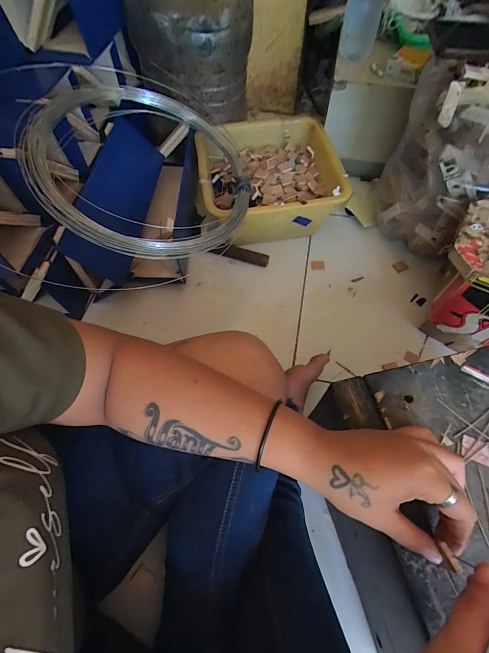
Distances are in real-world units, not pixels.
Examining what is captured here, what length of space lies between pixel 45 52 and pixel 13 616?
2.524ft

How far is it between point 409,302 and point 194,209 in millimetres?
489

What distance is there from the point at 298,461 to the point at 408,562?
116 millimetres

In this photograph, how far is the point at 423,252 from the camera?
61.1 centimetres

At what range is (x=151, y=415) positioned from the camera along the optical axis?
252 mm

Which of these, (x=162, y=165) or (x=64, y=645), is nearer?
(x=64, y=645)

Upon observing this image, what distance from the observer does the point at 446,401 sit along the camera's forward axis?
0.986ft

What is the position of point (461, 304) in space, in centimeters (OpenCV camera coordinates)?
(32.3, -3.2, 46.6)

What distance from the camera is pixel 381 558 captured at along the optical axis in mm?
310

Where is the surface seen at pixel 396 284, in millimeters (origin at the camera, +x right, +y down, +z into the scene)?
(300, -82, 619)

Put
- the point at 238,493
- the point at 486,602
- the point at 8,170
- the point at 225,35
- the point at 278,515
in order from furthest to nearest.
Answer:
the point at 225,35 > the point at 8,170 > the point at 278,515 > the point at 238,493 > the point at 486,602

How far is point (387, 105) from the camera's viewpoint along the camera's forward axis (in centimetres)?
62.5

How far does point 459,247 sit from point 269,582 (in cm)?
47.3

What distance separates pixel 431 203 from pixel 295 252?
255 millimetres

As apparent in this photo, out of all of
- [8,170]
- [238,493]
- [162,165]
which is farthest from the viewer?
[162,165]

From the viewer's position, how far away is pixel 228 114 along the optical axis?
66.4 cm

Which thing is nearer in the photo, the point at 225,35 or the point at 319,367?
the point at 319,367

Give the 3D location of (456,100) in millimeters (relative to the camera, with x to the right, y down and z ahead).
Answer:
(290, -309, 428)

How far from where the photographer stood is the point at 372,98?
2.022 ft

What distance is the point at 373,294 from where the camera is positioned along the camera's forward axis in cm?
60.7

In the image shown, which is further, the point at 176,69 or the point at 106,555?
the point at 176,69

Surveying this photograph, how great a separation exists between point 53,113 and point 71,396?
1.574 ft

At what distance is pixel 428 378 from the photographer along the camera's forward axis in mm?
310
